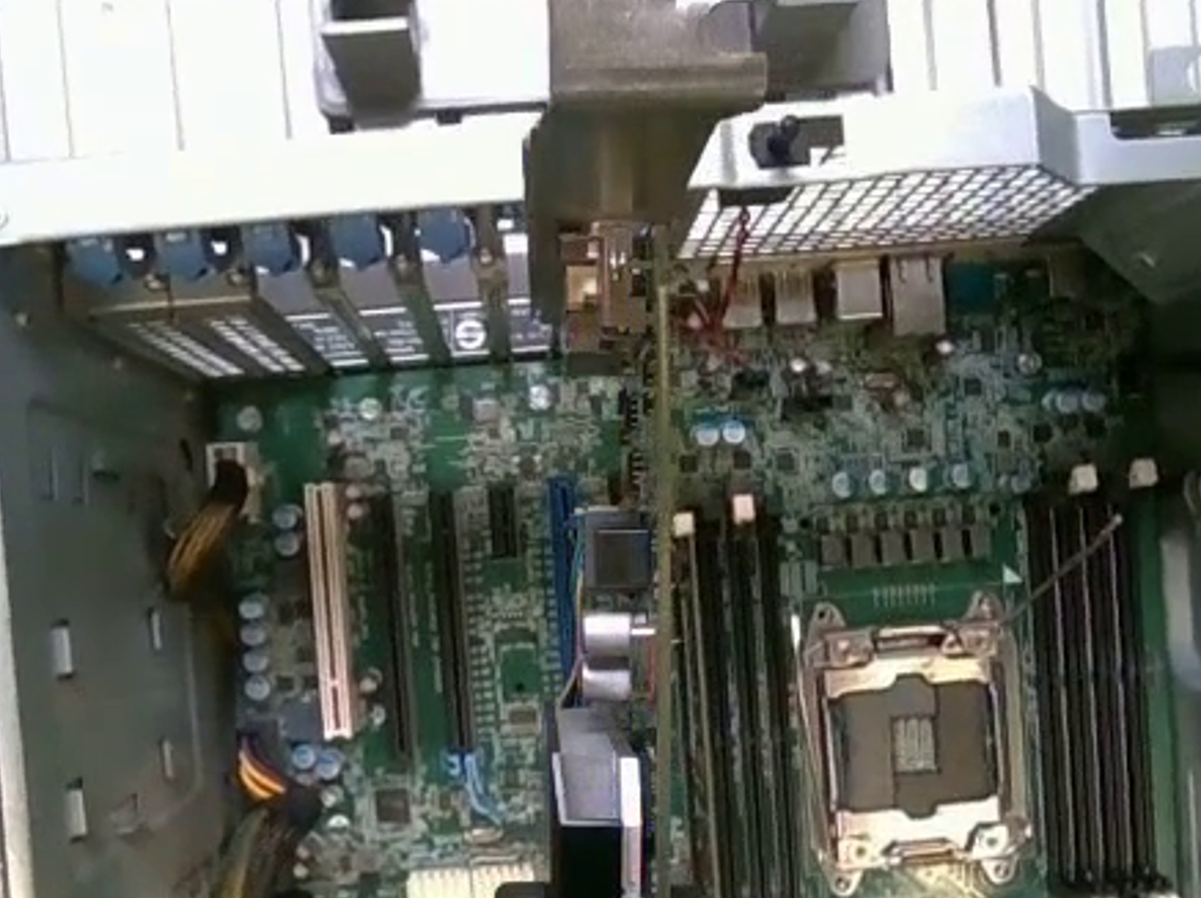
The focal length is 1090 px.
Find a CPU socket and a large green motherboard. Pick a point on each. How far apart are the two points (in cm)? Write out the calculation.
CPU socket: pixel (911, 704), depth ~ 37.3 cm
Large green motherboard: pixel (891, 451), depth ~ 37.2 cm
Offset across the image ~ 8.7 cm
Depth offset = 37.3 - 37.2 = 0.1 cm
Total distance = sqrt(offset across the image**2 + depth offset**2) = sqrt(8.7**2 + 0.1**2) = 8.7 cm
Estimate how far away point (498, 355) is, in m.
0.364
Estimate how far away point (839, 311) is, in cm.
34.4
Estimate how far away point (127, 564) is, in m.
0.299
